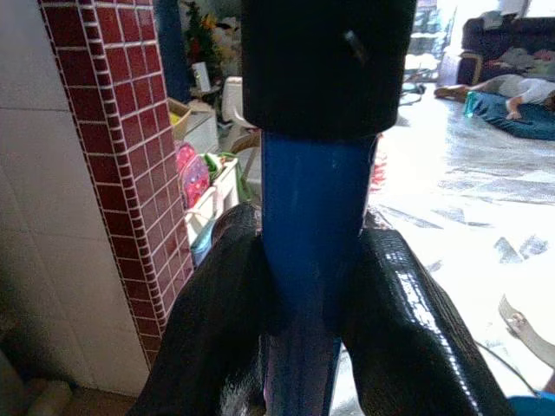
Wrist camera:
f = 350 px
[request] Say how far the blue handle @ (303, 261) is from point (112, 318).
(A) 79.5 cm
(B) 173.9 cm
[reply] (A)
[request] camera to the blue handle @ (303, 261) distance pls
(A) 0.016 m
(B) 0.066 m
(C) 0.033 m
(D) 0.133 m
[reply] (B)
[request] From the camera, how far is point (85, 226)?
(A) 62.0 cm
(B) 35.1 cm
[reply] (A)
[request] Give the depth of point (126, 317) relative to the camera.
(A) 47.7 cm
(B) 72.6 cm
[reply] (B)
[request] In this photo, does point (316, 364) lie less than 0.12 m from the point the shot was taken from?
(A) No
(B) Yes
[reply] (B)
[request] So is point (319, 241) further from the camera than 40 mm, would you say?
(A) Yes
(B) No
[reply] (A)
